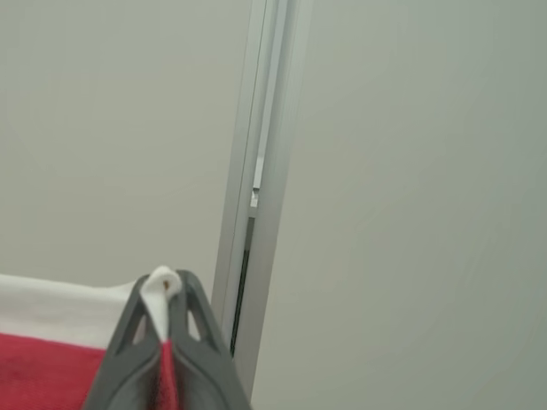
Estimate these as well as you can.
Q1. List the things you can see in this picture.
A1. A grey gripper, a red and white cloth, pale grey panels and upright metal-looking strips with a narrow gap between them.

Q2. What depth would a depth sensor at the camera report for the upright metal frame post at (283, 116) in centimetres? Roughly is fine. Tell me briefly.
A2. Around 63 centimeters.

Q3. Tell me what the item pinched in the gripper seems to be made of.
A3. Soft fabric or cloth.

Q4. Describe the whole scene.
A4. A dark grey gripper at the bottom of the view is pinching a piece of red and white fabric. Behind it are plain, pale grey panels with slightly tilted, upright metal-looking strips between them. A narrow dark gap shows between the strips.

